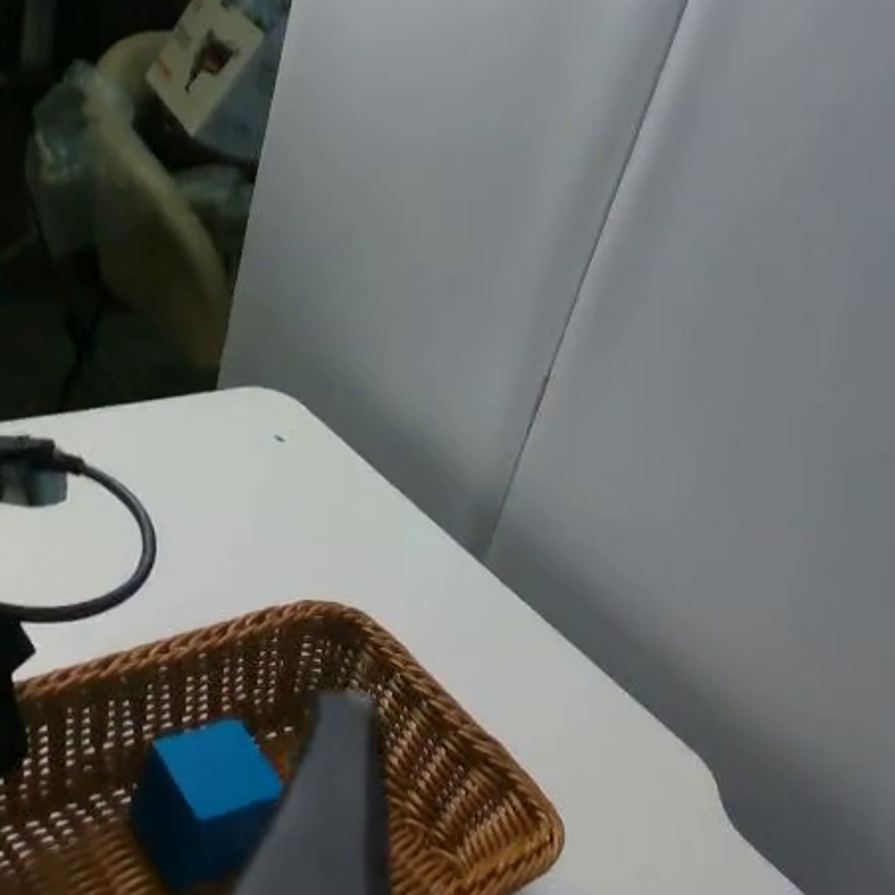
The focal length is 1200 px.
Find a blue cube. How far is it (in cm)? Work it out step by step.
Pixel: (210, 800)
Edges: (137, 837), (275, 768)
Size in the image = √((275 − 137)² + (837 − 768)²) = 154 px
True size ≈ 7.8 cm
Distance = focal length × true size ÷ size in the image = 1200 × 7.8 ÷ 154 = 60.8 cm
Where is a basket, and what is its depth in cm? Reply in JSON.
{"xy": [438, 737], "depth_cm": 64.3}
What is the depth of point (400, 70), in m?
0.955
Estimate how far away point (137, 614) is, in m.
0.766
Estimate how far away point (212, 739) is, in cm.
59.8
